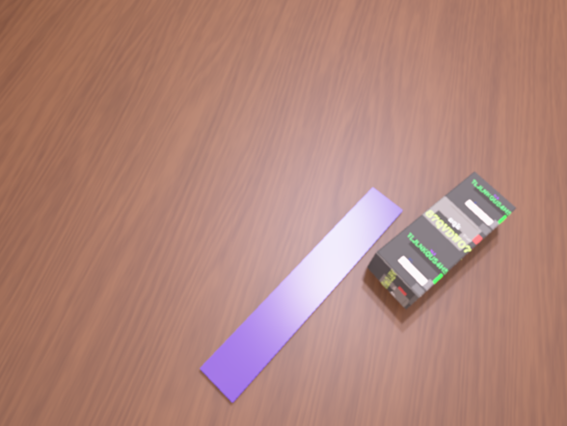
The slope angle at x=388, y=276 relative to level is 90°.
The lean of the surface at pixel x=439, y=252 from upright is 90°.
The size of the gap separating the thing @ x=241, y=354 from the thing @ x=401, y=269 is 0.6 cm.
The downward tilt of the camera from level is 63°.
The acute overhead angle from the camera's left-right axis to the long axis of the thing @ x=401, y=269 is 39°.
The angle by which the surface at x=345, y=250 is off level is 0°.
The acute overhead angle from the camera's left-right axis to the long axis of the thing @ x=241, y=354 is 48°.
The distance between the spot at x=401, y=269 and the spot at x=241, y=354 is 10.2 cm.
